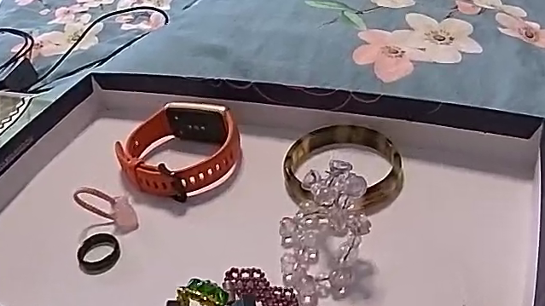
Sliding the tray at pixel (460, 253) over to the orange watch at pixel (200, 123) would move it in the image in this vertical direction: up.
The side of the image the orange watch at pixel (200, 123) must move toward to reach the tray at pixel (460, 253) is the right.
